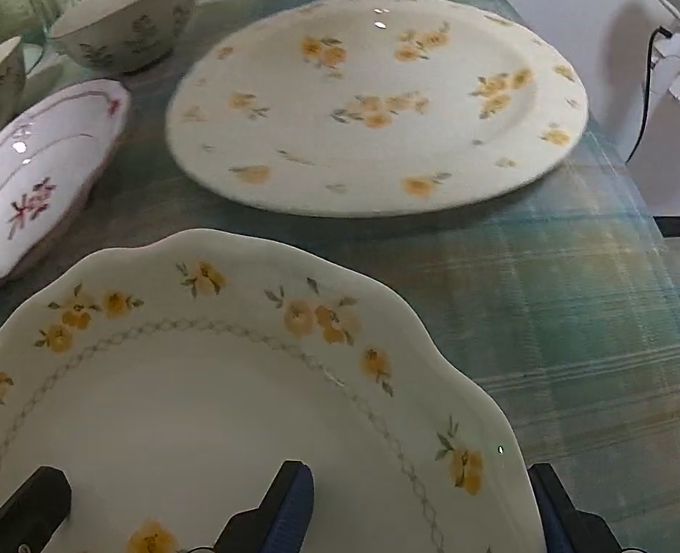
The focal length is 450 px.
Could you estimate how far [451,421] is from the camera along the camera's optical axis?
101 millimetres

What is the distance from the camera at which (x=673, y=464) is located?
0.12 meters

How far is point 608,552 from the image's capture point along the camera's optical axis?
0.06 meters

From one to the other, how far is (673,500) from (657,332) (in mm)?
69

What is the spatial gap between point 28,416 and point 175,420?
6.5cm

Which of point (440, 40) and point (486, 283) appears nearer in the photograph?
point (486, 283)

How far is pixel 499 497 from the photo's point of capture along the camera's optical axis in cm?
8.6

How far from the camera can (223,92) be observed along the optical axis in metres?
0.22

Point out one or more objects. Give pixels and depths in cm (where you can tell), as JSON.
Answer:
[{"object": "cream scalloped plate", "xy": [215, 427], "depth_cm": 13.1}, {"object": "red-rimmed deep plate", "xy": [25, 199]}]

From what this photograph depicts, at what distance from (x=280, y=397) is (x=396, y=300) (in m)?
0.05

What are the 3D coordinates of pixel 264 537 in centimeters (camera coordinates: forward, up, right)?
(7.9, -5.1, -1.7)

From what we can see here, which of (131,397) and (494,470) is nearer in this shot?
(494,470)

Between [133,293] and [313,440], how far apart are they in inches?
3.13

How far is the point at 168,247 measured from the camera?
0.14 metres

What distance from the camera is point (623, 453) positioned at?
0.12 meters

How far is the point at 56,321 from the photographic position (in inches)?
5.54

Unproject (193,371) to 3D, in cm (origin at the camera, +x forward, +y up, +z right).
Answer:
(13.9, -2.9, -4.8)

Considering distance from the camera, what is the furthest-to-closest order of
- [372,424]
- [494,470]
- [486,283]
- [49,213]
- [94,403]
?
1. [49,213]
2. [486,283]
3. [94,403]
4. [372,424]
5. [494,470]
